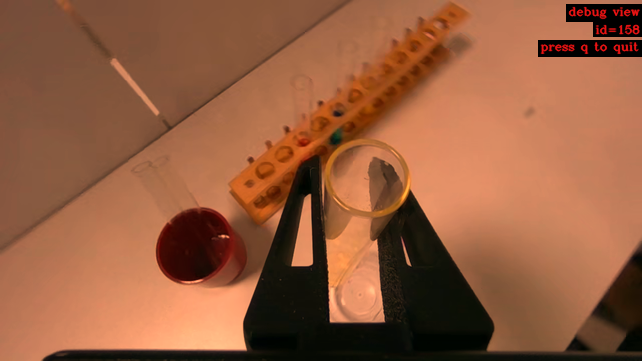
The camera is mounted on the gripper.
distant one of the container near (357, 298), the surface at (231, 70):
the surface at (231, 70)
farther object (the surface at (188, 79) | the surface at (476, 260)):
the surface at (188, 79)
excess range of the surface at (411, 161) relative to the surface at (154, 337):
70 mm
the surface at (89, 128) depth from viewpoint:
413 mm
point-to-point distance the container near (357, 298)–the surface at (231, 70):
386 mm
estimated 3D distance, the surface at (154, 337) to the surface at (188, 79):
346 mm
